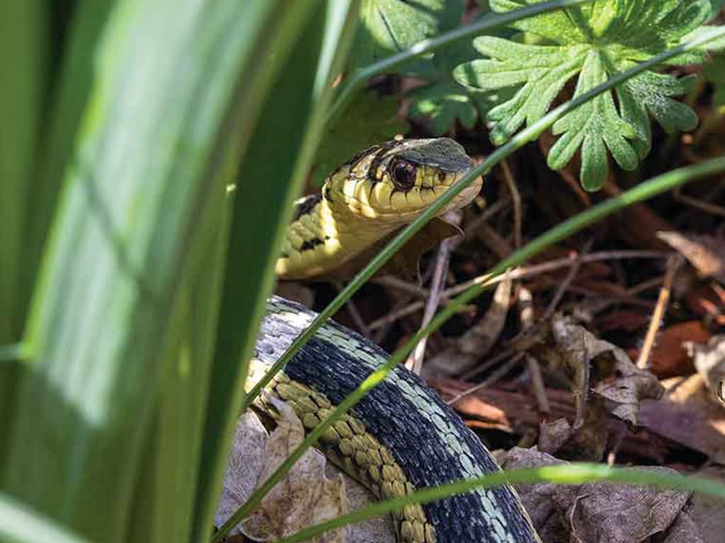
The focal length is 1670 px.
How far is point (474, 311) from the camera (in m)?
0.275
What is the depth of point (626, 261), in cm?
29.1
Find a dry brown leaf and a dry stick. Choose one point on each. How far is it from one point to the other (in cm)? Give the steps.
Dry brown leaf: at (603, 368), depth ≈ 24.6 cm
Dry stick: at (498, 278), depth ≈ 25.6 cm
Difference in the image plane ≈ 2.0 cm
Depth difference = 25.6 − 24.6 = 1.0 cm
Distance = √(difference in the image plane² + depth difference²) = √(2.0² + 1.0²) = 2.2 cm
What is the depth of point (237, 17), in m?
0.135
